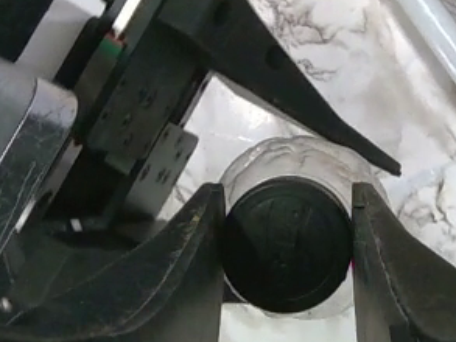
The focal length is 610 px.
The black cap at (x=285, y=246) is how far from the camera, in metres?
0.135 metres

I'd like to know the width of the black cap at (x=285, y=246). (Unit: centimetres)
3.0 centimetres

